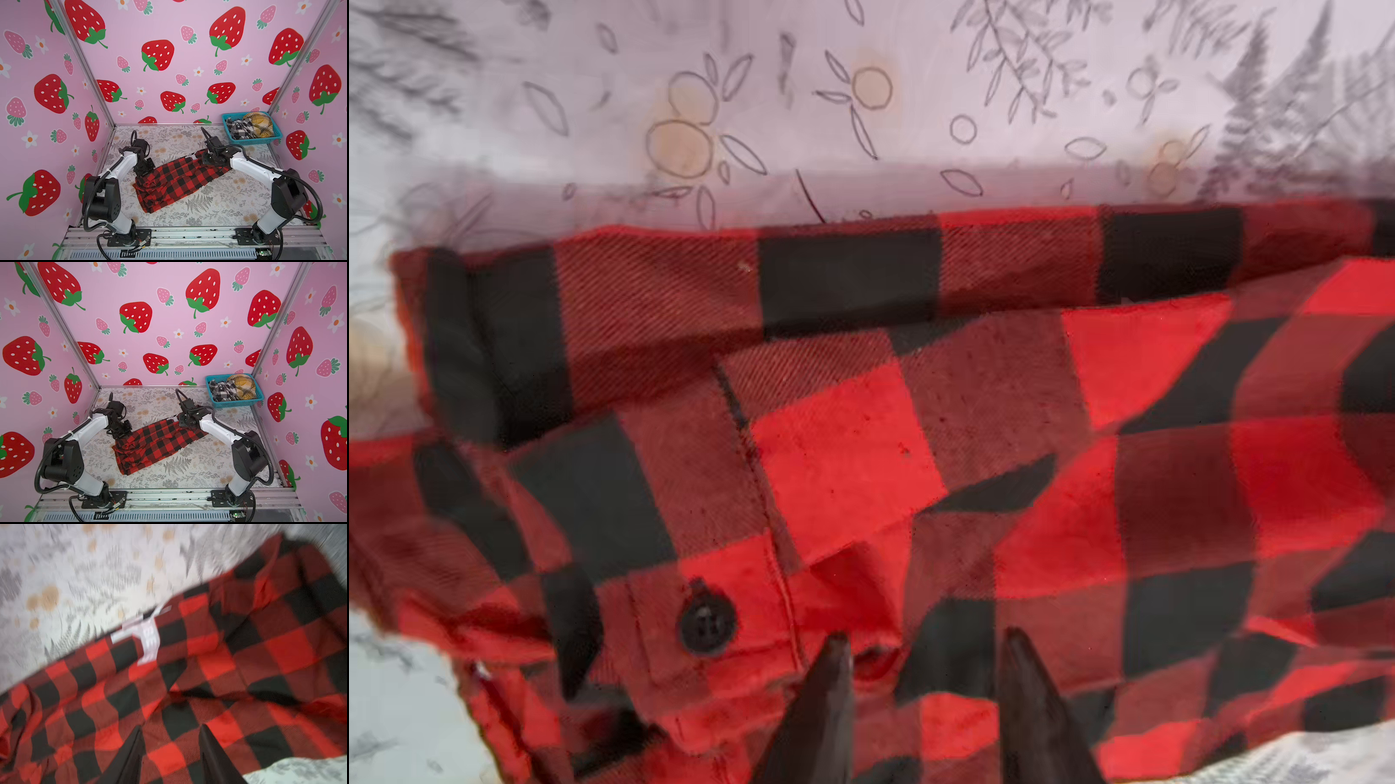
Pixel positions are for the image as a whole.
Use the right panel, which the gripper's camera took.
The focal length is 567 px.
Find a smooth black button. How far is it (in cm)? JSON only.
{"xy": [707, 617], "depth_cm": 12.9}
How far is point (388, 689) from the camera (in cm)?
15.1
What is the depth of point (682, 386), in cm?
11.5
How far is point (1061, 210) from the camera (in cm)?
13.6
